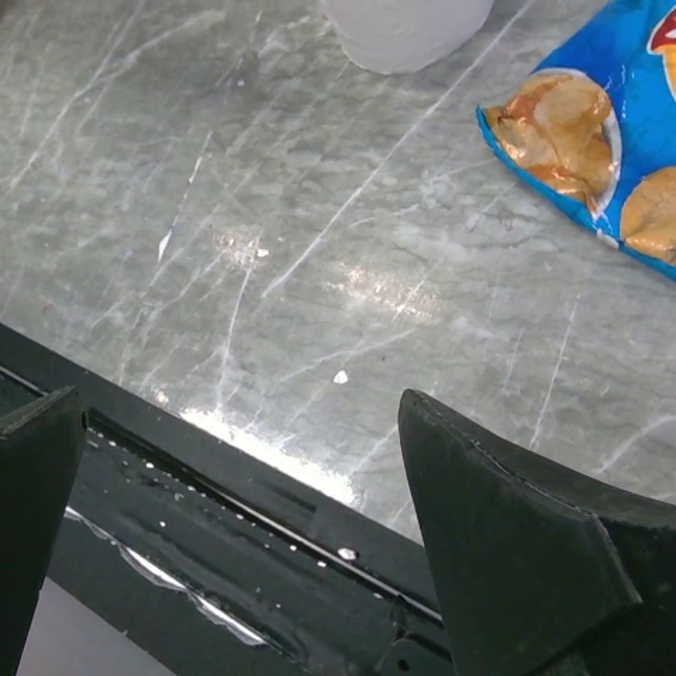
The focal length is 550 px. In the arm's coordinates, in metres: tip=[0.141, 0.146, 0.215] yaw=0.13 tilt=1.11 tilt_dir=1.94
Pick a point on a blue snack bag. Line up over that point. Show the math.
Blue snack bag: at (596, 133)
Where the gripper would land: (402, 421)
Gap right in the picture ≈ 0.116 m
Gap up in the picture ≈ 0.152 m
Picture right, in the arm's axes = (cos(yaw), sin(yaw)) = (cos(0.13), sin(0.13)) = (0.992, 0.130)
Picture up, in the arm's axes = (-sin(yaw), cos(yaw)) = (-0.130, 0.992)
Move = gap right · picture right + gap up · picture up = 0.116 · (0.992, 0.130) + 0.152 · (-0.130, 0.992) = (0.095, 0.166) m
Goal = tip + move = (0.141, 0.146) + (0.095, 0.166) = (0.236, 0.312) m
Length of the move = √(0.095² + 0.166²) = 0.191 m
Already lined up (within 0.02 m)? 0.191 ≥ 0.02, so no
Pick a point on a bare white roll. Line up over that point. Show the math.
Bare white roll: at (390, 35)
Where the gripper would land: (402, 421)
Gap right in the picture ≈ 0.012 m (as if seen from straight overhead; perspective puts the point's pixel left of the landing spot)
Gap up in the picture ≈ 0.235 m
Picture right, in the arm's axes = (cos(yaw), sin(yaw)) = (cos(0.13), sin(0.13)) = (0.992, 0.130)
Picture up, in the arm's axes = (-sin(yaw), cos(yaw)) = (-0.130, 0.992)
Move = gap right · picture right + gap up · picture up = 0.012 · (0.992, 0.130) + 0.235 · (-0.130, 0.992) = (-0.019, 0.235) m
Goal = tip + move = (0.141, 0.146) + (-0.019, 0.235) = (0.122, 0.381) m
Length of the move = √((-0.019)² + 0.235²) = 0.236 m
Already lined up (within 0.02 m)? 0.236 ≥ 0.02, so no
